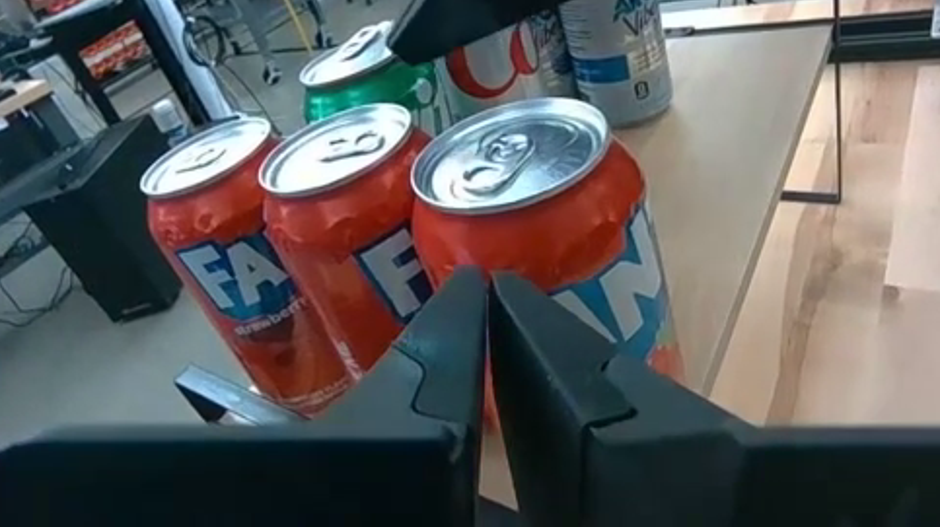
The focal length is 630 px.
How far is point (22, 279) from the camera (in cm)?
265.6
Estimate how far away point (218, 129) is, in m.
0.264
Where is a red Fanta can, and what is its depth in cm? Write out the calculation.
Location: (528, 179)
Opposite edges: (428, 275), (653, 230)
Apparent size = √((653 - 428)² + (275 - 230)²) = 229 px
Real size ≈ 5.9 cm
Depth = focal length · real size / apparent size = 630 · 5.9 / 229 = 16.2 cm
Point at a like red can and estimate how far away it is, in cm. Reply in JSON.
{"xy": [199, 185], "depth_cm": 22.1}
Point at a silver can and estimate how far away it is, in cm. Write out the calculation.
Location: (614, 32)
Opposite edges: (573, 62), (664, 41)
Apparent size = √((664 - 573)² + (62 - 41)²) = 93 px
Real size ≈ 5.3 cm
Depth = focal length · real size / apparent size = 630 · 5.3 / 93 = 35.9 cm
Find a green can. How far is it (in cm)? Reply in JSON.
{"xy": [359, 74], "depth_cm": 26.6}
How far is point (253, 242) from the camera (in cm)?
22.7
